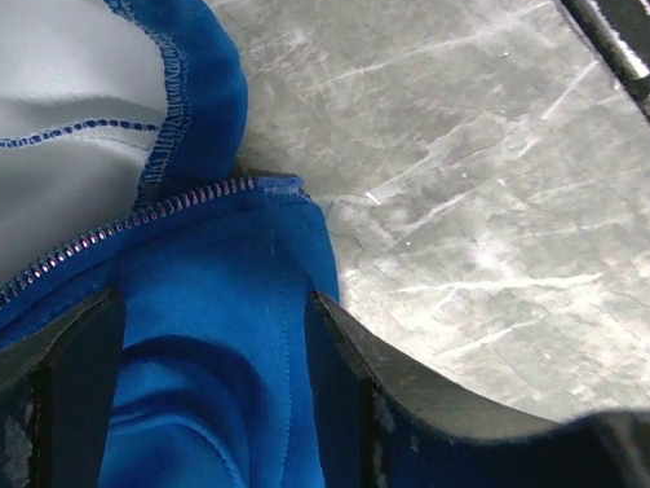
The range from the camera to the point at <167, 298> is 14.8 centimeters.
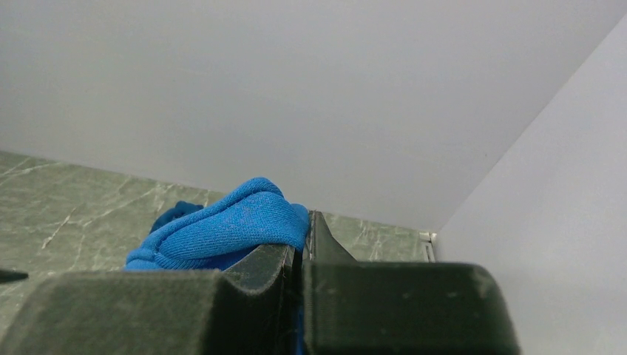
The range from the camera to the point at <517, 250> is 59.7 centimeters.
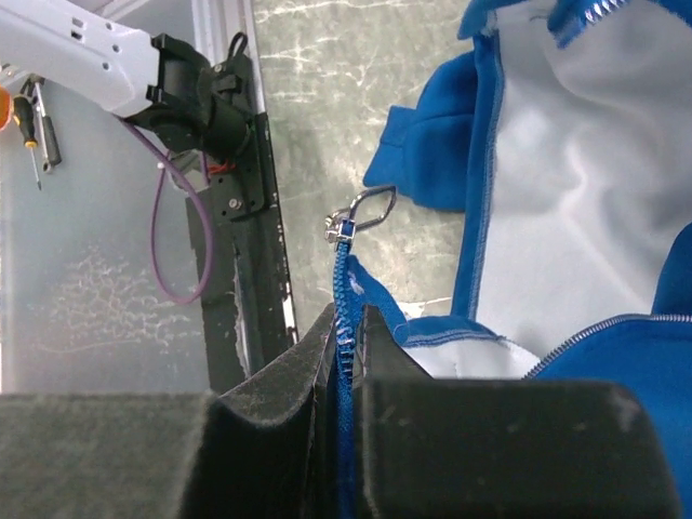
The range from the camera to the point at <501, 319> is 40.2 centimeters.
